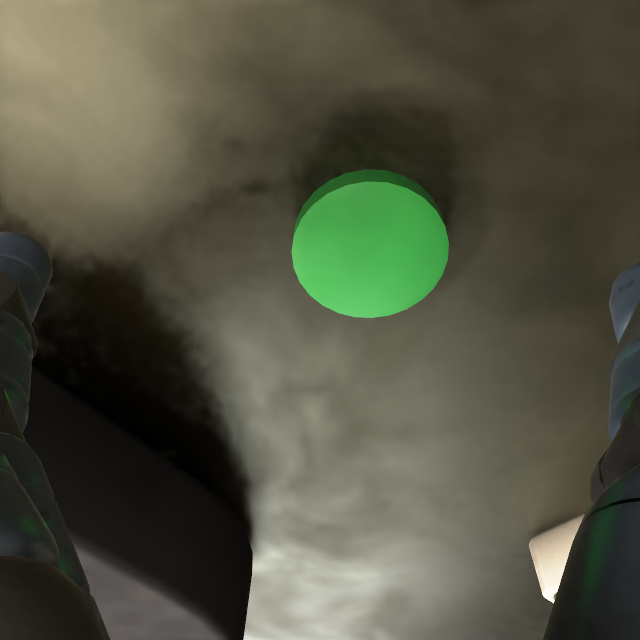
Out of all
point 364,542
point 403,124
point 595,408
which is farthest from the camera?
point 364,542

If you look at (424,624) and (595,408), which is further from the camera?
(424,624)

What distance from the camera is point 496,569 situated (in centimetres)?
27.0

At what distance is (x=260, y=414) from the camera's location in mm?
210

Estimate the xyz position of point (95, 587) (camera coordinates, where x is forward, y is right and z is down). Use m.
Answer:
(0.192, -0.076, 0.091)

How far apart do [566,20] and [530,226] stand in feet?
0.17

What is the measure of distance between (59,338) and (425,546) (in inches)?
7.16

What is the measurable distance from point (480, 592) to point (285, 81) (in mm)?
258

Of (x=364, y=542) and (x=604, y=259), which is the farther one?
(x=364, y=542)

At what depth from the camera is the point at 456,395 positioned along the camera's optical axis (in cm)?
20.1

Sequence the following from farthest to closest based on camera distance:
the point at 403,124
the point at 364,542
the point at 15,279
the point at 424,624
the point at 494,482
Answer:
the point at 424,624
the point at 364,542
the point at 494,482
the point at 403,124
the point at 15,279

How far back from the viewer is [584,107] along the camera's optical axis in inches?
5.53

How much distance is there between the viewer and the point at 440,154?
14.9 cm

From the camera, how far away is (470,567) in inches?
10.60

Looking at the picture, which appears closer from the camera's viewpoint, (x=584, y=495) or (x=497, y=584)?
(x=584, y=495)

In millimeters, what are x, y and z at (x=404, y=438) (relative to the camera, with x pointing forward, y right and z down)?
(216, 32, 45)

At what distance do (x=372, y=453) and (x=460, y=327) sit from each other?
0.07 metres

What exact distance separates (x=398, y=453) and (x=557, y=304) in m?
0.09

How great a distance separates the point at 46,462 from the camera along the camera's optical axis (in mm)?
182

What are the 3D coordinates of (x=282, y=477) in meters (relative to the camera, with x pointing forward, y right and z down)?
(0.233, -0.015, 0.065)

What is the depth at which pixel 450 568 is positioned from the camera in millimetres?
270

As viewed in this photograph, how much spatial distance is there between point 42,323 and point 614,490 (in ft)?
0.57

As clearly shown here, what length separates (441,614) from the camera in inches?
11.72
